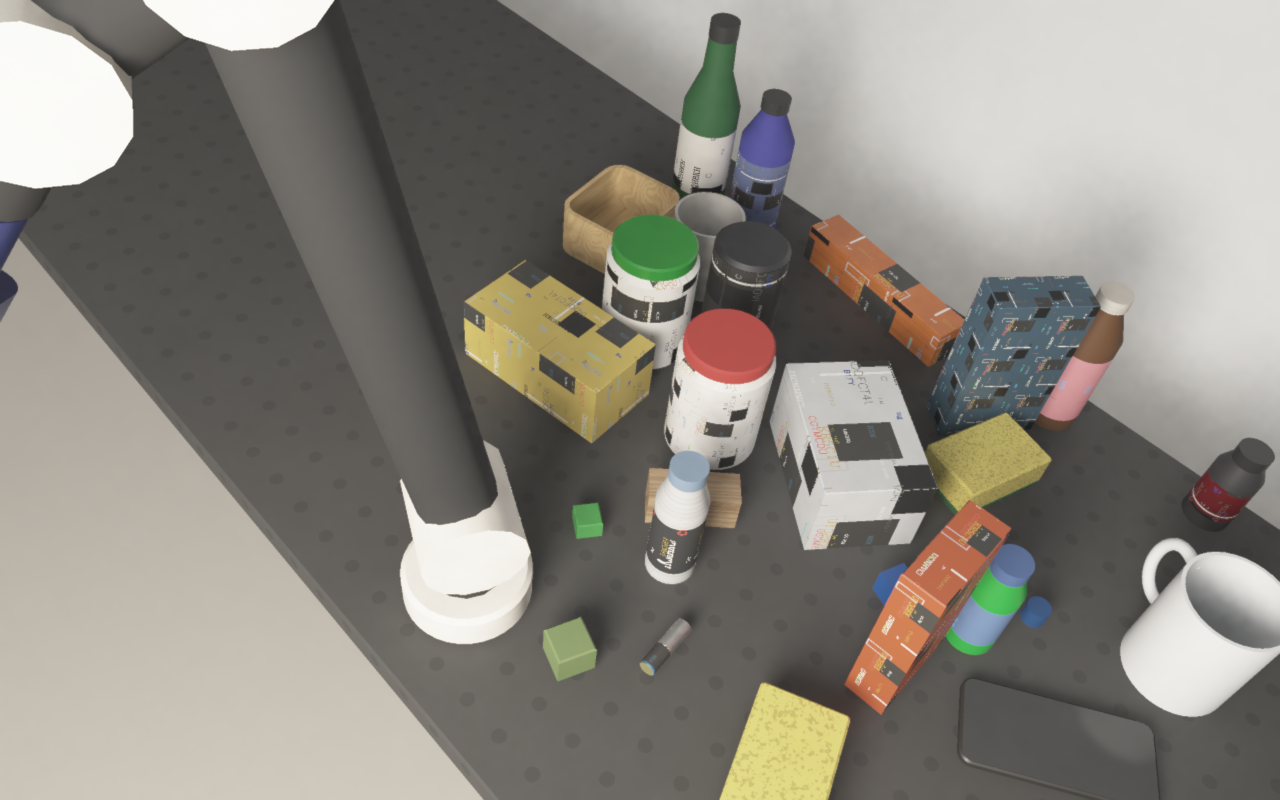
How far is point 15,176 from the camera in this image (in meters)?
0.453

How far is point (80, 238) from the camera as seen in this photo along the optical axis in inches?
42.67

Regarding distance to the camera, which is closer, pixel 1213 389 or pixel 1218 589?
pixel 1218 589

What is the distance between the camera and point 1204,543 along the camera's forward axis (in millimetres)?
957

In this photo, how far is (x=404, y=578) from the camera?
82.0cm

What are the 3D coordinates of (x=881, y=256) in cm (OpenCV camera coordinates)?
(25.4, -15.1, 111.3)

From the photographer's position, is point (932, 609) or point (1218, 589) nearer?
point (932, 609)

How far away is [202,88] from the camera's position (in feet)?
4.178

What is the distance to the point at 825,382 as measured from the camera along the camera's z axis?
0.932 metres

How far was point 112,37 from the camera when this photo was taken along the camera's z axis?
427 millimetres

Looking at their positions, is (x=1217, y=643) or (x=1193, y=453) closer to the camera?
(x=1217, y=643)

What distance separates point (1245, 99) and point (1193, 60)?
2.54 inches

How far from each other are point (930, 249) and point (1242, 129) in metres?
0.435

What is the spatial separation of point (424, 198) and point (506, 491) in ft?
1.697

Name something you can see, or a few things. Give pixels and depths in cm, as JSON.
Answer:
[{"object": "mug", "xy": [1189, 648], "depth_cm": 79.2}]

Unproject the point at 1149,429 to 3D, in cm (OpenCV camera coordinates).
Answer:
(63.9, 3.7, 132.8)

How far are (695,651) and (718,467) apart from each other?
0.593 feet

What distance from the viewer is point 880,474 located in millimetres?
869
